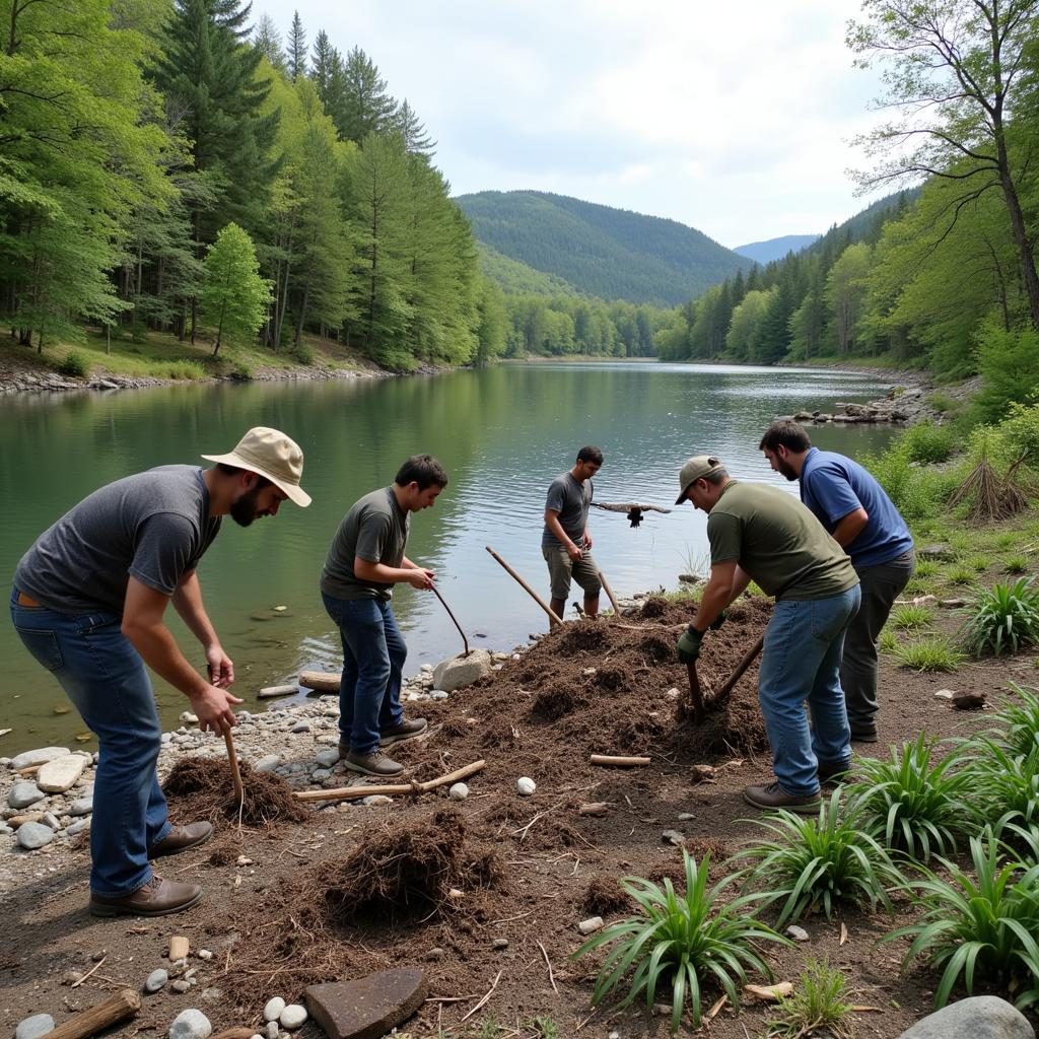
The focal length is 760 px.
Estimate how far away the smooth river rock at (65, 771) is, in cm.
560.5
